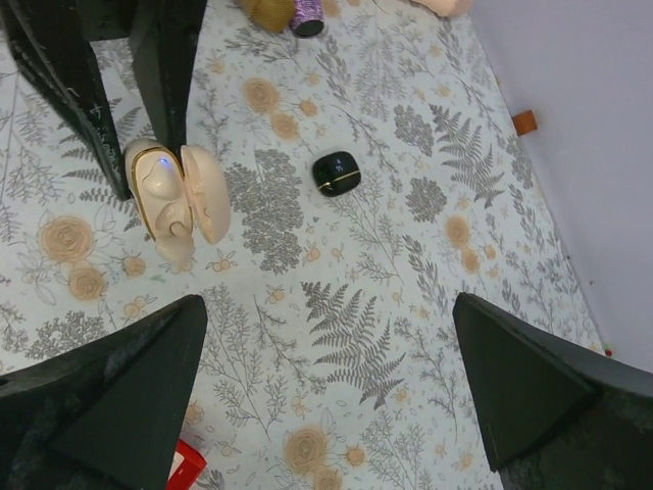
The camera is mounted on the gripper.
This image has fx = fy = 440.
left or right to line up w/ the domed lid located at [205, 188]?
a) left
b) right
-> a) left
quick check: the cream egg-shaped charging case located at [179, 188] left or right of the tool tip
a) left
b) right
-> a) left
Under 400 mm from my fingertips to the red box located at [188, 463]?
a) No
b) Yes
-> b) Yes
Suppose you drive the end effector forward by 100 mm. Would you still come up short of the cream egg-shaped charging case located at [179, 188]?
a) Yes
b) No
-> b) No
